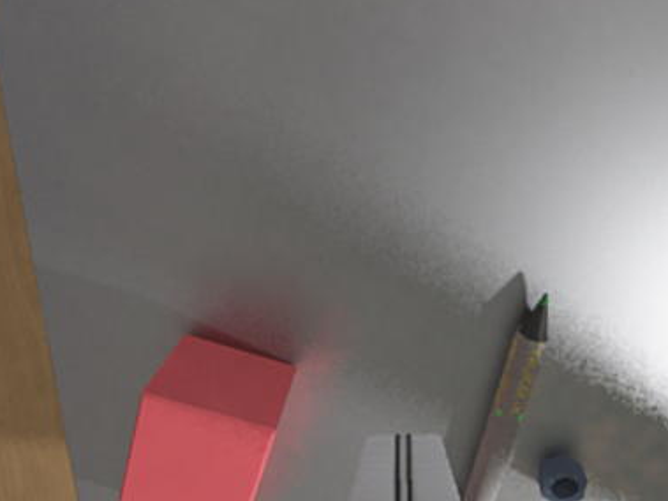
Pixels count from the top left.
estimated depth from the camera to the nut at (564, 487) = 239 mm
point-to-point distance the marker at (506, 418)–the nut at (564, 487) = 58 mm
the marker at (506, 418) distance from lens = 217 mm
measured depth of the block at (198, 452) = 205 mm
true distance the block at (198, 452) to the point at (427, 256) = 113 mm
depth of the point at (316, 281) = 219 mm
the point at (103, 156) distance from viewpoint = 210 mm
